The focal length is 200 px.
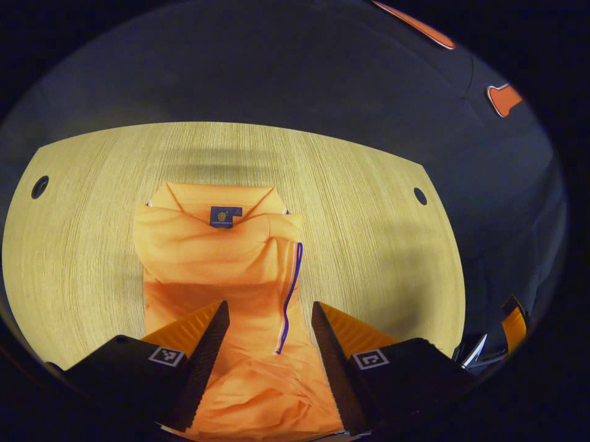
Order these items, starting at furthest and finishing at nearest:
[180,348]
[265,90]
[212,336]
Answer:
[265,90] > [212,336] > [180,348]

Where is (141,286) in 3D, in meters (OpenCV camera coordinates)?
(-0.168, 0.084, 0.158)

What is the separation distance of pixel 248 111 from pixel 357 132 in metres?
0.229

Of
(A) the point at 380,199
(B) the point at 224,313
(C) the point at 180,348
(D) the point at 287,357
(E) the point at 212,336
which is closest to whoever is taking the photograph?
(C) the point at 180,348

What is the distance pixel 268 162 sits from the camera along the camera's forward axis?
29.9 centimetres

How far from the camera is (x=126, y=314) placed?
0.134 m

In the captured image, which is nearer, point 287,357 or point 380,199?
point 287,357

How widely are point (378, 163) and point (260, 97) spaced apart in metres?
0.296

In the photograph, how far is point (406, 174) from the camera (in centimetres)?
43.9

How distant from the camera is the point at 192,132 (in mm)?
276

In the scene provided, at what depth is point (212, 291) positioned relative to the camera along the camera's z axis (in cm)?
17.9

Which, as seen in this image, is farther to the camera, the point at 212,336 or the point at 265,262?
the point at 265,262

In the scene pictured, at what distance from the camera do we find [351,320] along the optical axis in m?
0.113

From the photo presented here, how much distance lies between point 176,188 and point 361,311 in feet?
1.026

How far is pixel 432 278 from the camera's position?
0.318 meters

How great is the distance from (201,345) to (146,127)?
15.26 inches

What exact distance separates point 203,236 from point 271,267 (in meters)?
0.085

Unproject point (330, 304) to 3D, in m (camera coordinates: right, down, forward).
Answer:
(0.048, 0.121, 0.228)

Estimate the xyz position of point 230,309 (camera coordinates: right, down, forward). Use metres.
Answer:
(-0.065, 0.104, 0.176)

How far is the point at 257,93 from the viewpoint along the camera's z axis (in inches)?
9.20

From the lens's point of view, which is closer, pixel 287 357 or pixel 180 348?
pixel 180 348

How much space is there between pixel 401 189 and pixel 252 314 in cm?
40.3

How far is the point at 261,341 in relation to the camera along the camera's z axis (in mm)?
172
